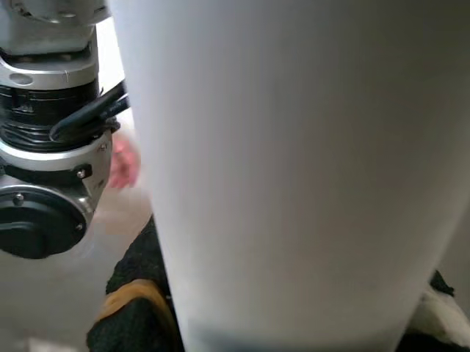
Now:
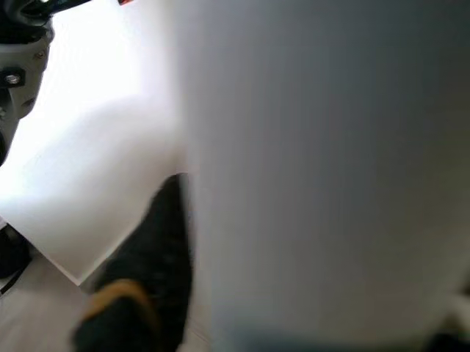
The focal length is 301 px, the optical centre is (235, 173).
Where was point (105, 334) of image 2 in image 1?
on the gripper
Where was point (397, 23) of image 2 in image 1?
out of view
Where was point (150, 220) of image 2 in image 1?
on the gripper
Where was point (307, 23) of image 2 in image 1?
out of view
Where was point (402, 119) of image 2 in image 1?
out of view
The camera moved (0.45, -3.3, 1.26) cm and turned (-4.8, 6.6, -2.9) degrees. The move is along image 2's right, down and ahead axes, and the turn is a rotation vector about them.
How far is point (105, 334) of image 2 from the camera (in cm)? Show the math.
Same point in image 1: it moves with the camera, so can't triangulate
Depth by eye ~ 6.3 cm
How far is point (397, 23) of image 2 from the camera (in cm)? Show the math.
Same point in image 1: out of view, so can't triangulate
Depth by eye ~ 3.3 cm
